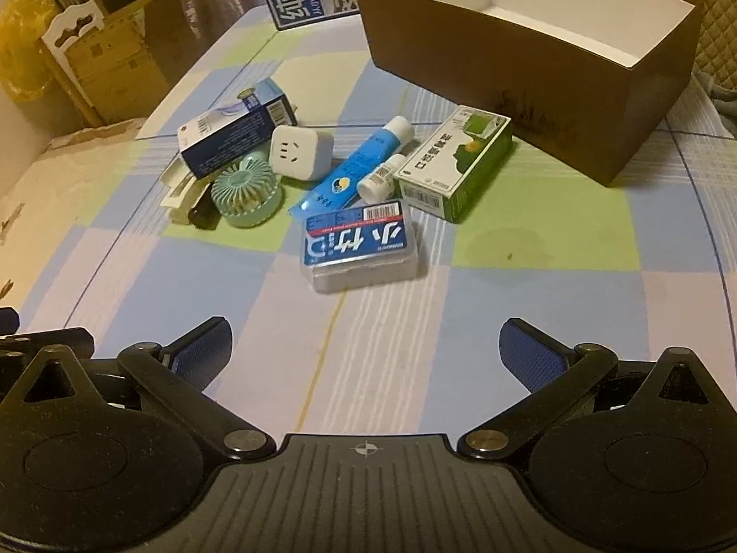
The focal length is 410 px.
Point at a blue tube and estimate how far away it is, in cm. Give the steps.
Location: (337, 190)
Edge pixels: (301, 222), (410, 124)
Apparent size = √((410 − 301)² + (222 − 124)²) = 147 px
Actual size ≈ 13.7 cm
Depth = focal length × actual size / apparent size = 410 × 13.7 / 147 = 38.2 cm
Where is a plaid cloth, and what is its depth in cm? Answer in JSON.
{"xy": [671, 255], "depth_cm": 25.1}
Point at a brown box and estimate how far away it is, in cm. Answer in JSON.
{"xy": [128, 63], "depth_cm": 111.6}
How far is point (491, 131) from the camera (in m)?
0.340
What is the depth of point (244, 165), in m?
0.381
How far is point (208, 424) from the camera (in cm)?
6.1
